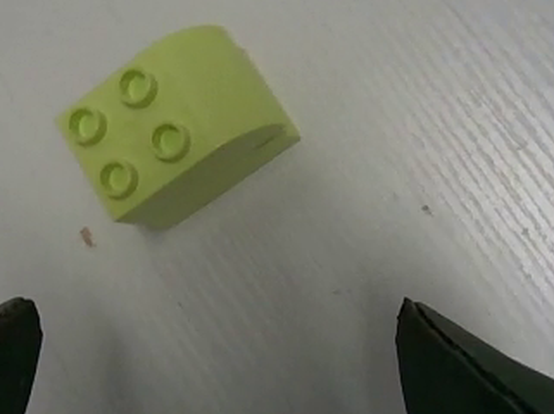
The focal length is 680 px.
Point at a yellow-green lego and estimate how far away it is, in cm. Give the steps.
Pixel: (185, 119)
Edge pixels: (92, 182), (257, 72)
Span in the image = sqrt((257 - 92)^2 + (182 - 72)^2) = 198 px
True span ≈ 5.1 cm
Depth = focal length * true span / span in the image = 680 * 5.1 / 198 = 17.5 cm
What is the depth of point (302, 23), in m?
0.193
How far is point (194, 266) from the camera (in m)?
0.200
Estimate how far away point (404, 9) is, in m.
0.185
